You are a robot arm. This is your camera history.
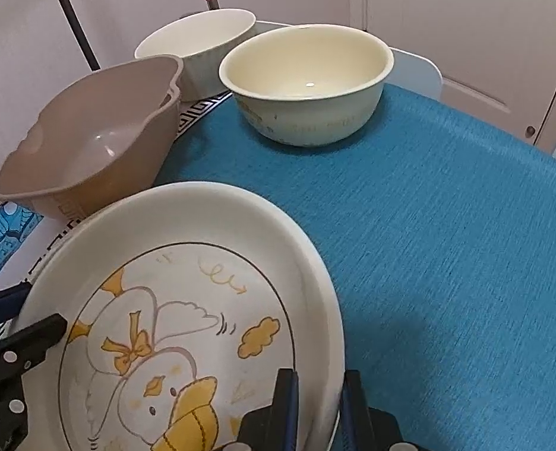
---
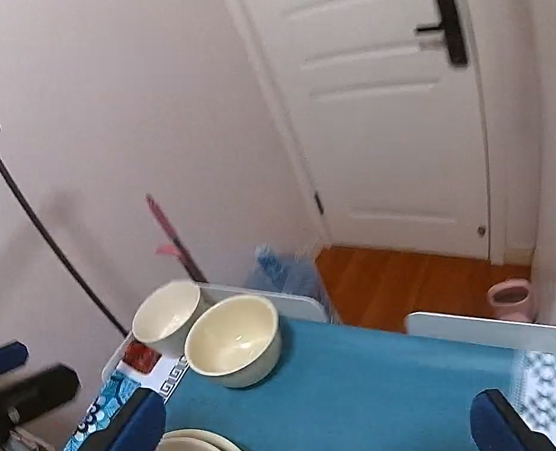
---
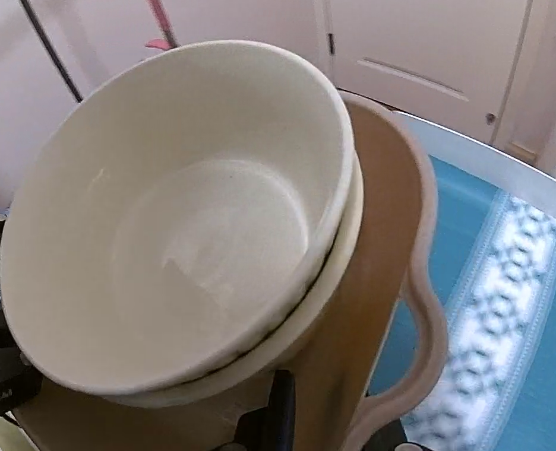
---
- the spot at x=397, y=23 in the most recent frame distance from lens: 46.7 in
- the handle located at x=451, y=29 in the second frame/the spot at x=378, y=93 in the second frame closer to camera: the handle located at x=451, y=29 in the second frame
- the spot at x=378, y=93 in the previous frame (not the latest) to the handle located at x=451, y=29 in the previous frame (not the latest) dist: 14.2 in
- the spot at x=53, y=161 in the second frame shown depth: 32.3 in
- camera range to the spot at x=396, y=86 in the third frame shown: 55.8 in
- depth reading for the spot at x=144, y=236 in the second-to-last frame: 41.7 in
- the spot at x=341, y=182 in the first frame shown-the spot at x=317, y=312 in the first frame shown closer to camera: the spot at x=317, y=312 in the first frame shown
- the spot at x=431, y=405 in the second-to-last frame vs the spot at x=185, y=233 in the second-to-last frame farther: the spot at x=185, y=233 in the second-to-last frame
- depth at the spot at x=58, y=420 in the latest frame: 4.1 in
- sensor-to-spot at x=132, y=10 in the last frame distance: 33.1 in
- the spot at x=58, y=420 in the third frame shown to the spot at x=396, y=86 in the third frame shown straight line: 62.2 in
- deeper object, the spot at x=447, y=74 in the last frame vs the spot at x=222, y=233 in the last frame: the spot at x=447, y=74 in the last frame
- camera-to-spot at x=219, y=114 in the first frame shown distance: 11.8 in
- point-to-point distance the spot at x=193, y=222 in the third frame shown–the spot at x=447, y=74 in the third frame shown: 54.4 in
